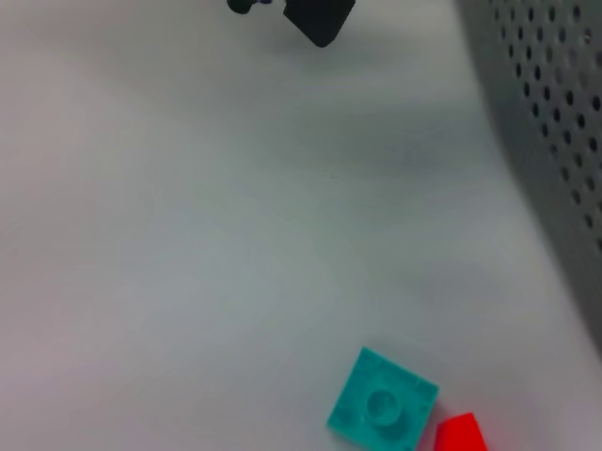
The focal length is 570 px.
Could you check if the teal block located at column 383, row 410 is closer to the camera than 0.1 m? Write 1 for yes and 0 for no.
0

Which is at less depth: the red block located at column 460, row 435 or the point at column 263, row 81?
the red block located at column 460, row 435

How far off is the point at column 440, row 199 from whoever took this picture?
roughly 0.259 m

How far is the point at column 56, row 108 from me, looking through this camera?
roughly 0.267 m

